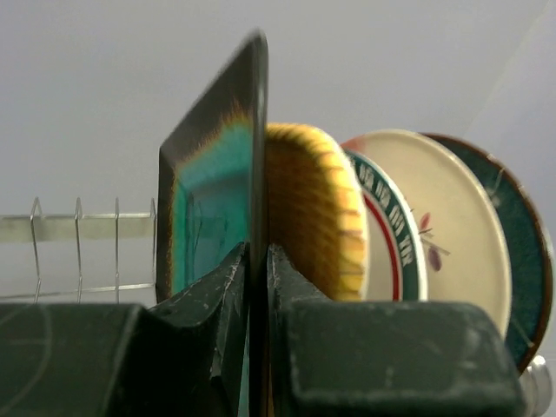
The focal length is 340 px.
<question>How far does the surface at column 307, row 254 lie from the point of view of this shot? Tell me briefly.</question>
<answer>I'd say 14.4cm.</answer>
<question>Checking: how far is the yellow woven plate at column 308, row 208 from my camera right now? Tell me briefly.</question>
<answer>Close to 14.5cm.</answer>
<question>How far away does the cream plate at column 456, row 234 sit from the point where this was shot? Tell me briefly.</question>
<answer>About 19.7cm from the camera.</answer>
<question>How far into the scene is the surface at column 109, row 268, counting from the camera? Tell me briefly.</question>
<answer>Somewhere near 49.3cm.</answer>
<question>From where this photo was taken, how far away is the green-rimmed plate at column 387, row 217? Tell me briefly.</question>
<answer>The depth is 18.9cm.</answer>
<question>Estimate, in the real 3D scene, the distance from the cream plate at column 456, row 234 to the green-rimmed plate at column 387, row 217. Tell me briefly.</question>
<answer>Roughly 4.5cm in a straight line.</answer>
